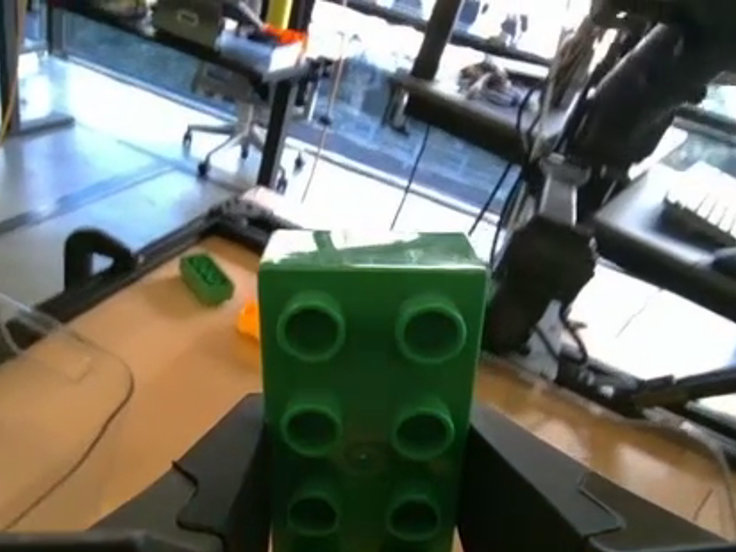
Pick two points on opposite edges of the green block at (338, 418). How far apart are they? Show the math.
Real size: about 3.1 cm
Edge pixels: (264, 417), (468, 420)
Size in the image = sqrt((468 - 264)^2 + (420 - 417)^2) = 204 px
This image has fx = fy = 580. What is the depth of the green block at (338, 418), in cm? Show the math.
Distance = focal length * real size / size in the image = 580 * 3.1 / 204 = 8.8 cm
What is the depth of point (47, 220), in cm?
228.0
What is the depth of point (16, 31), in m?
2.389
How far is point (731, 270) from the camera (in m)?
0.861
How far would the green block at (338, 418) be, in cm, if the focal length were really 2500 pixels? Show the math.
Distance = focal length * real size / size in the image = 2500 * 3.1 / 204 = 38.0 cm
